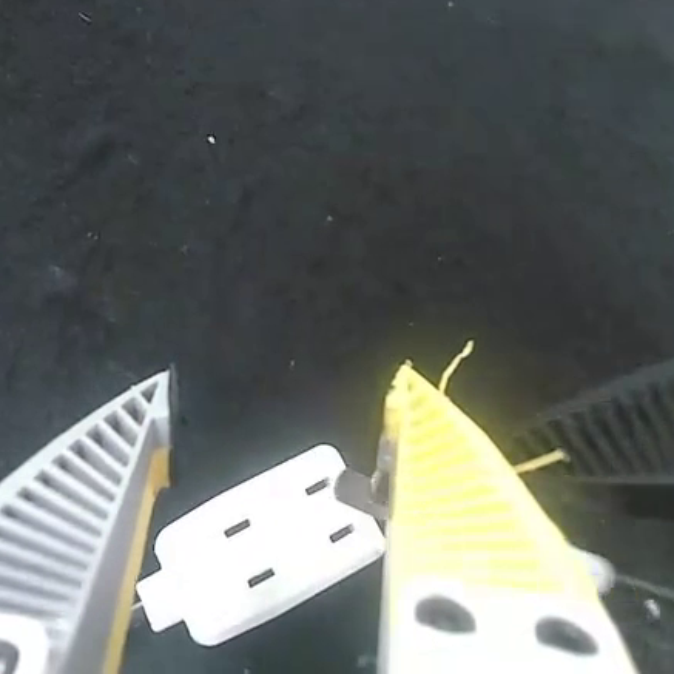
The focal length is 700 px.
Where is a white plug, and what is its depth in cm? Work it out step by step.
Location: (273, 542)
Edge pixels: (144, 609), (344, 505)
Size in the image = √((344 - 144)² + (609 - 505)²) = 225 px
Physical size ≈ 5.3 cm
Depth = focal length × physical size / size in the image = 700 × 5.3 / 225 = 16.5 cm
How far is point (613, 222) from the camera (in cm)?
26.2
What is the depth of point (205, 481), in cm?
18.8
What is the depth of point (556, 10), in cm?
31.5
